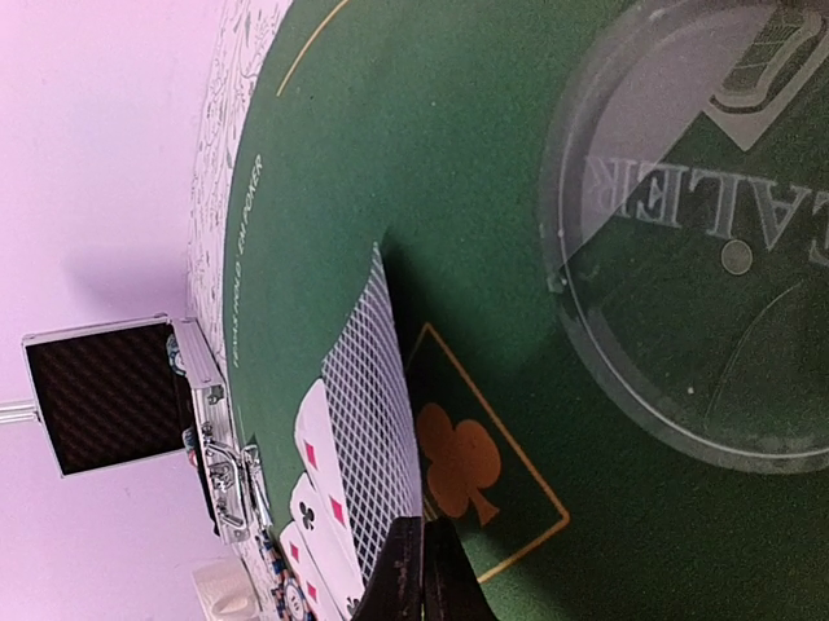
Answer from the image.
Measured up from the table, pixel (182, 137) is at 0.018 m.
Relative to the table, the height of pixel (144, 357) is 0.077 m.
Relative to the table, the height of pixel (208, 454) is 0.026 m.
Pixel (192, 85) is 0.016 m above the table.
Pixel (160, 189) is 0.041 m above the table.
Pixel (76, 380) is 0.175 m above the table.
